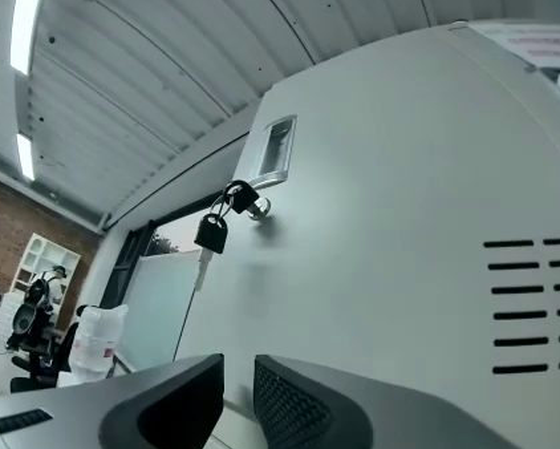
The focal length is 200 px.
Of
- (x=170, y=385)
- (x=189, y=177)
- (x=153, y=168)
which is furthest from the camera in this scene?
(x=153, y=168)

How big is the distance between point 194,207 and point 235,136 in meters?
1.025

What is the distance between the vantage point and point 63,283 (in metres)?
2.267

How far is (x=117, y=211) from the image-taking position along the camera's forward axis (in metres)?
2.954

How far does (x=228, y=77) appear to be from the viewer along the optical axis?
4.131 ft

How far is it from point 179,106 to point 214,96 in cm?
32.3

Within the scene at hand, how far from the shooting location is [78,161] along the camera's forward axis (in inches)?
76.17

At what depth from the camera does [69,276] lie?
94.96 inches

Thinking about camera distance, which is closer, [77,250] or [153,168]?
[153,168]

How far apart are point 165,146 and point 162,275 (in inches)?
52.15

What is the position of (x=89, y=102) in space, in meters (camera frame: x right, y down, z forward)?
(-1.692, -1.257, 1.280)

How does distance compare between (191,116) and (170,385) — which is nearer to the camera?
(170,385)

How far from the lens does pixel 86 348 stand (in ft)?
2.107

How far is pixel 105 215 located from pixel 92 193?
0.768m

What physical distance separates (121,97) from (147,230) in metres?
1.814

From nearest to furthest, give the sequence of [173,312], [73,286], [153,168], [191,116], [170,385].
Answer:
[170,385], [173,312], [191,116], [153,168], [73,286]

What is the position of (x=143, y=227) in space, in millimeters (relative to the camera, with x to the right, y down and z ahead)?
(-2188, -9, 2812)

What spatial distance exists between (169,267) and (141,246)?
1.062 metres

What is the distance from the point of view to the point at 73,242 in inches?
104.49

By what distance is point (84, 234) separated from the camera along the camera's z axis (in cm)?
287.7

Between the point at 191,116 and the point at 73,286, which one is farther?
the point at 73,286

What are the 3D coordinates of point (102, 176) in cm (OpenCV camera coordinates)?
(-246.8, -80.9, 221.5)

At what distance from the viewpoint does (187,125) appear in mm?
1601
